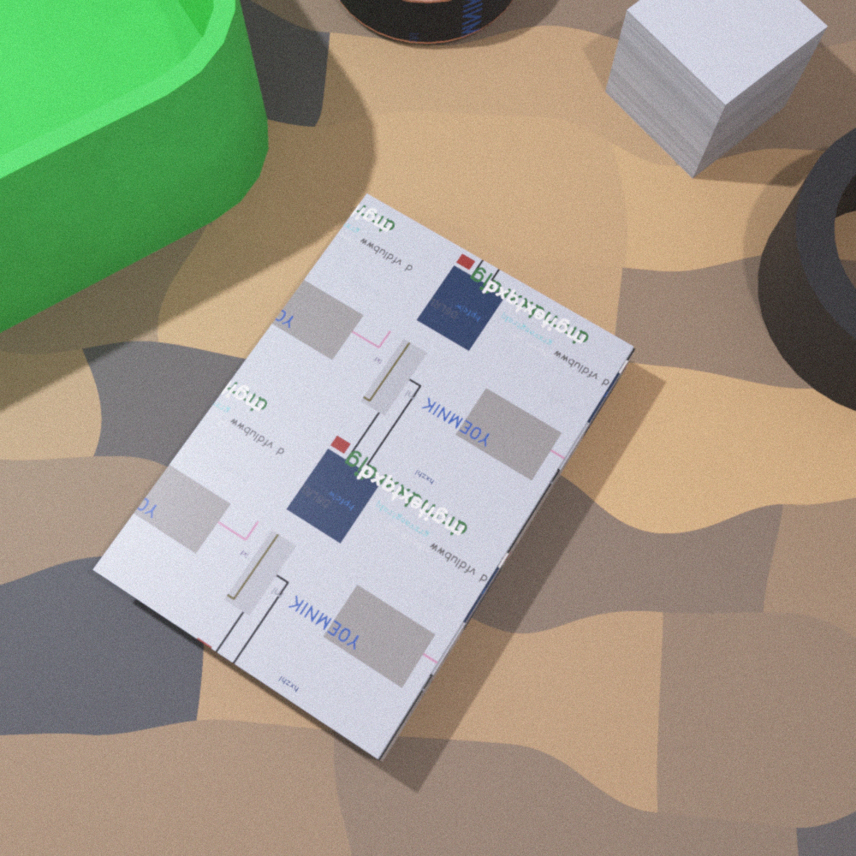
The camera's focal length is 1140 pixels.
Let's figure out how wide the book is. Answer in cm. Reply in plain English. That'd be about 11.8cm.
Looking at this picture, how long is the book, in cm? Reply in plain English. Estimated 17.1cm.
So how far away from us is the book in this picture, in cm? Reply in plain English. Looks like 40.0cm.
